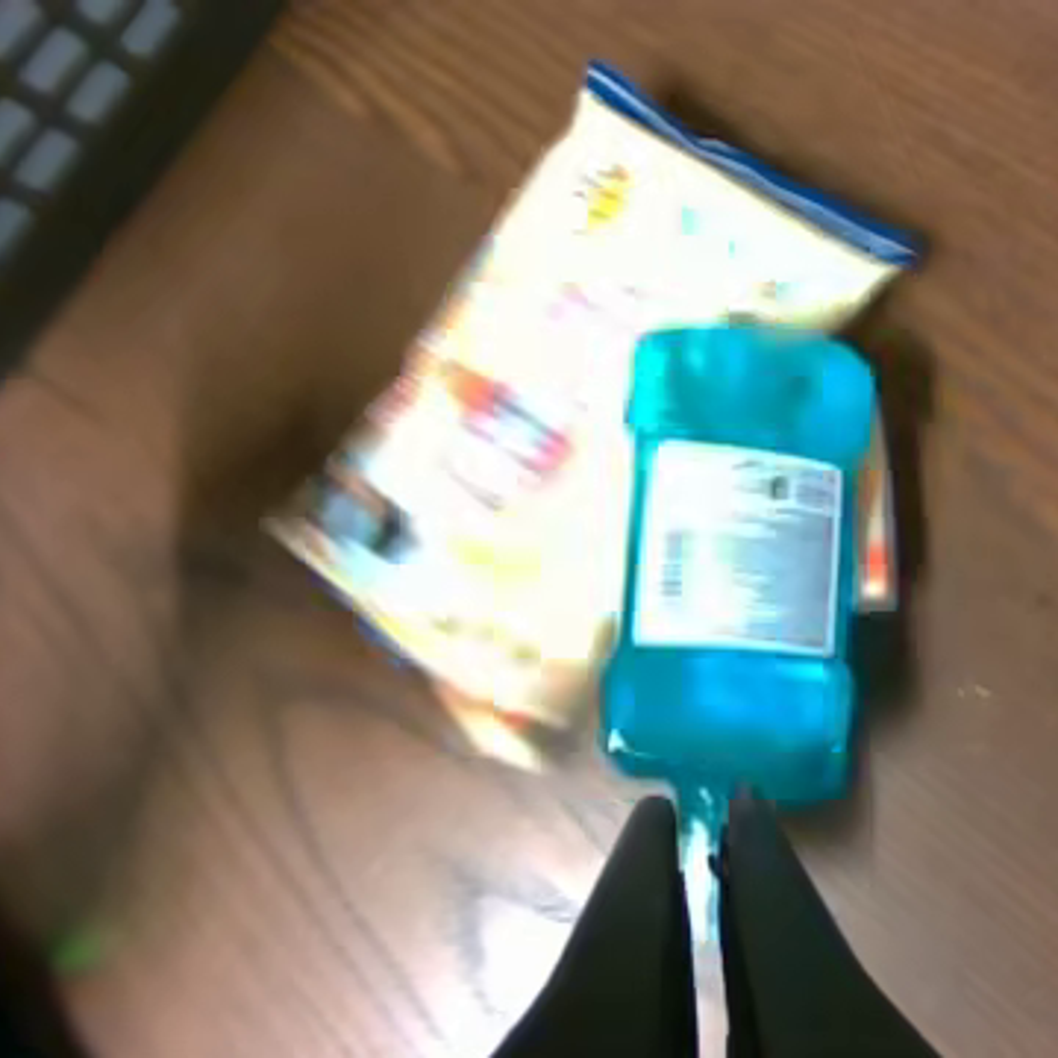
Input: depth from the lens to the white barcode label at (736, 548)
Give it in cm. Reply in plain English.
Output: The white barcode label at (736, 548) sits about 27.5cm away.
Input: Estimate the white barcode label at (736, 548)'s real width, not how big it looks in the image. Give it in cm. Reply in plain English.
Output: It measures about 5.9cm.
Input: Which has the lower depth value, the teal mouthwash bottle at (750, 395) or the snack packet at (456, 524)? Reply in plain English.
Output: The teal mouthwash bottle is closer to the camera.
